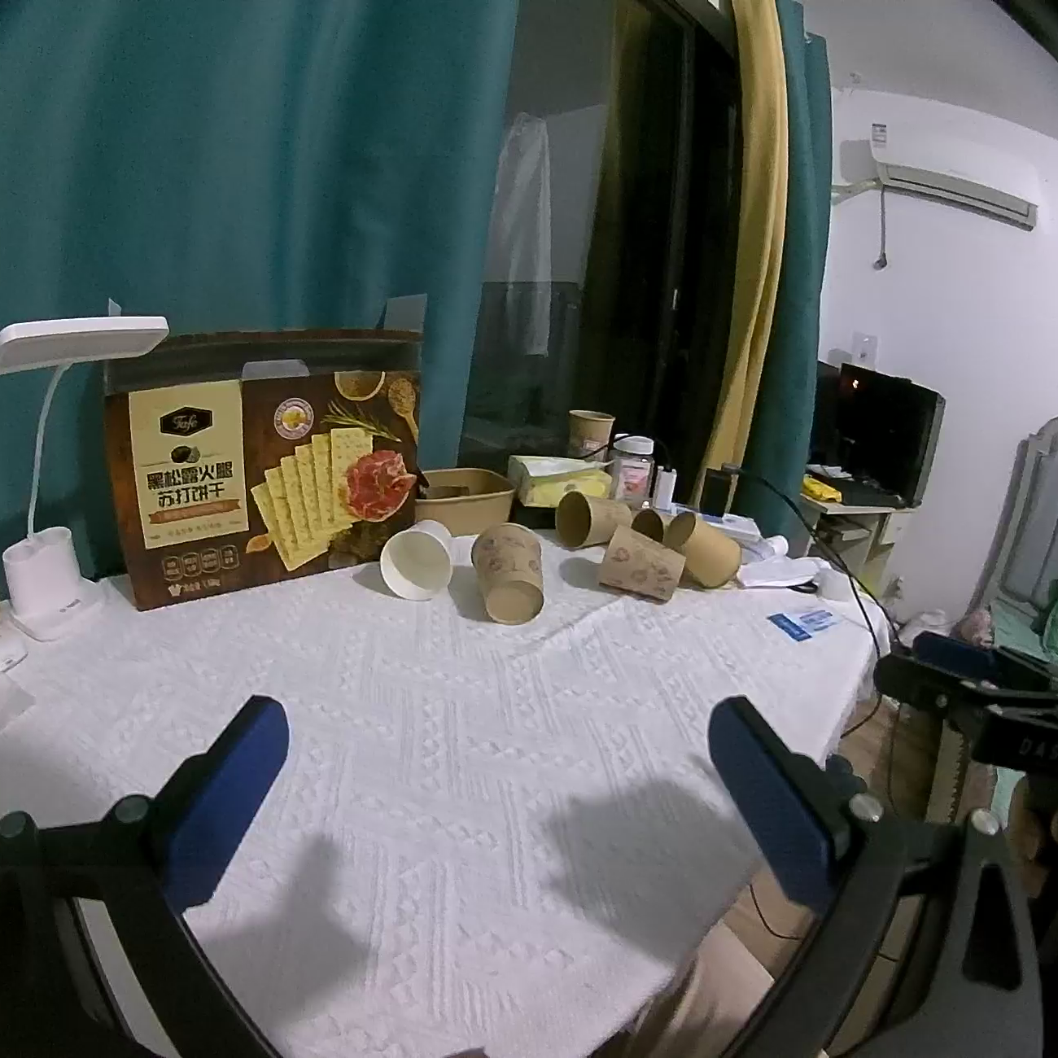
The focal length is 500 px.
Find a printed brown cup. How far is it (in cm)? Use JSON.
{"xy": [507, 574], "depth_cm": 45.4}
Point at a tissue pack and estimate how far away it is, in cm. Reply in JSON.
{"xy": [560, 480], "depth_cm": 65.6}
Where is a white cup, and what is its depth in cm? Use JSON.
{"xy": [417, 560], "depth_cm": 49.5}
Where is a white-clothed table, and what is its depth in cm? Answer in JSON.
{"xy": [470, 732], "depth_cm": 33.8}
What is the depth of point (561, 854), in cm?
25.0
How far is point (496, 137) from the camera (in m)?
0.460
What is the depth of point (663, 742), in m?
0.340
